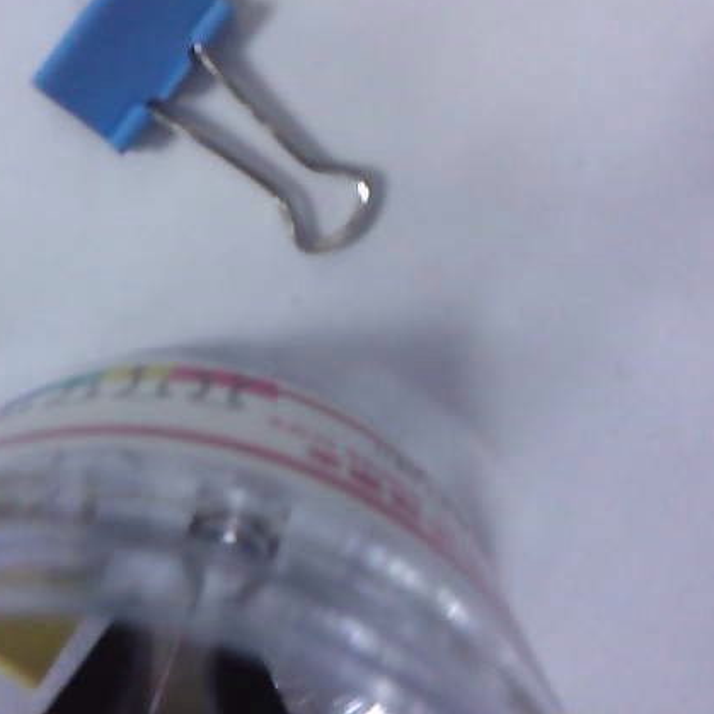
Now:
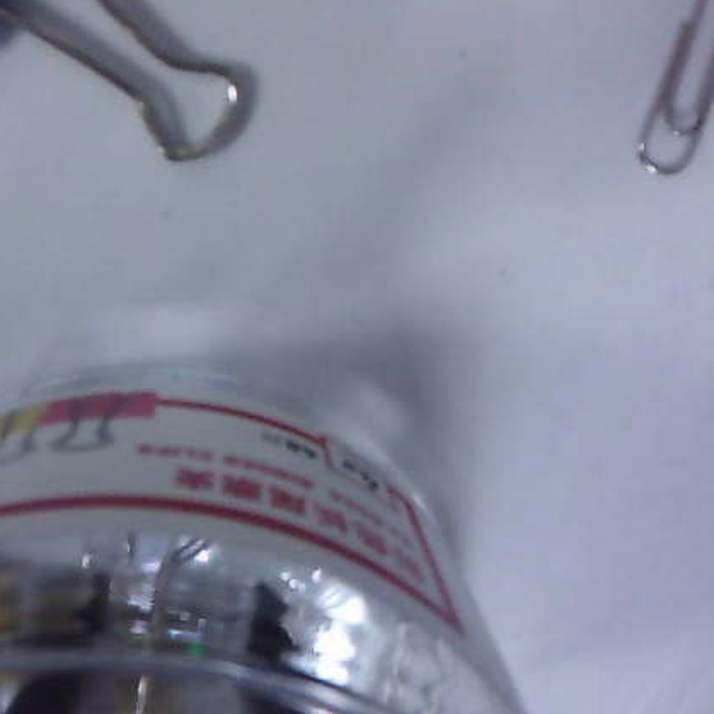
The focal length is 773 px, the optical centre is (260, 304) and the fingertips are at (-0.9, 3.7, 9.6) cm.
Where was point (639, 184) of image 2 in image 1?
out of view
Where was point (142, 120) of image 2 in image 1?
[280, 216]
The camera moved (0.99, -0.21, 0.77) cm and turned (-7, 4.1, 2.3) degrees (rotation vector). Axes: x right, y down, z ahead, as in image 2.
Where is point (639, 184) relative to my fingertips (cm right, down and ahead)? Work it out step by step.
In image 1: out of view, so can't triangulate
Depth: about 10.8 cm
Right of the camera = (x - centre x) * depth / focal length = (639 - 260) * 10.8 / 773 = 5.3 cm
Down from the camera = (y - centre y) * depth / focal length = (184 - 304) * 10.8 / 773 = -1.7 cm
From the fingertips = (right, down, depth) - fingertips = (5.3, -1.7, 10.8) - (-0.9, 3.7, 9.6) = (6.2, -5.4, 1.2) cm
Between the fingers? no
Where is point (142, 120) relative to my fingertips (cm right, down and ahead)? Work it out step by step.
In image 1: (280, 216)
Lens distortion: small
Without the rotation = (280, 216) rotated by (7, -4.1, -2.3) degrees = (219, 119)
Shift in x = 219 - 142 = 77 px
Pixels from centre = 219 - 260 = -41 px
Depth = (focal length * move right - pixels from centre * move ahead) / shift = (773 * 0.99 - (-41) * 0.77) / 77 = (765.27 - (-31.57)) / 77 = 796.84 / 77 = 10.3 cm
Right of the camera = (x - centre x) * depth / focal length = (142 - 260) * 10.3 / 773 = -1.6 cm
Down from the camera = (y - centre y) * depth / focal length = (120 - 304) * 10.3 / 773 = -2.5 cm
From the fingertips = (right, down, depth) - fingertips = (-1.6, -2.5, 10.3) - (-0.9, 3.7, 9.6) = (-0.7, -6.2, 0.7) cm
Between the fingers? no
